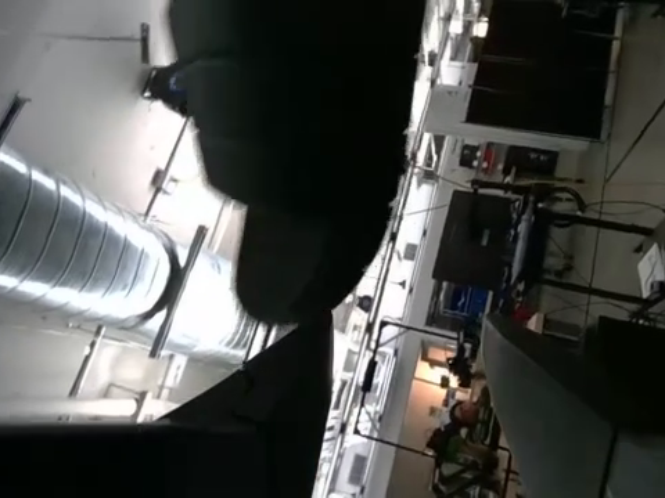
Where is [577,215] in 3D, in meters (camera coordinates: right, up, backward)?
(1.615, 0.225, -2.838)

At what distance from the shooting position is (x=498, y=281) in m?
3.069

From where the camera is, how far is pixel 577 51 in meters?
4.651

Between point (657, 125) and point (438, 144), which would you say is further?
point (438, 144)

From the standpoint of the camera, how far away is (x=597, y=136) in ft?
15.185

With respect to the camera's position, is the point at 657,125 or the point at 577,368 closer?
the point at 577,368

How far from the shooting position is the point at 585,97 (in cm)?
464.1

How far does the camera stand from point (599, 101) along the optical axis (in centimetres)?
462.0

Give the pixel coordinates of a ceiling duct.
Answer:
[46, 263]

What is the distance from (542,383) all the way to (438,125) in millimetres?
5462

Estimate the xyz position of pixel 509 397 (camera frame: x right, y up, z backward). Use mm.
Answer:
(35, -30, -86)

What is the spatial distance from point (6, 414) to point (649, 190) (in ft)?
14.531

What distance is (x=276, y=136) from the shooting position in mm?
160

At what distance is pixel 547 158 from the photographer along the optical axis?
204.08 inches

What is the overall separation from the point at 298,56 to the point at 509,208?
3.262 metres

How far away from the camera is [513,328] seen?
0.090 meters

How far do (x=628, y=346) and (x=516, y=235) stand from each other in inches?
42.00

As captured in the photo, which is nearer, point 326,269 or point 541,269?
point 326,269
